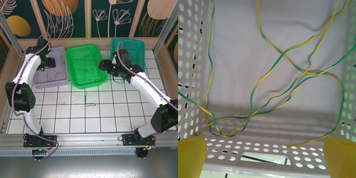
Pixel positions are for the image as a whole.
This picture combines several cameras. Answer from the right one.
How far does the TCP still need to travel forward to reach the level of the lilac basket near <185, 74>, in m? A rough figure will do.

0.13 m.

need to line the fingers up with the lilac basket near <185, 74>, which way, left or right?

Left.

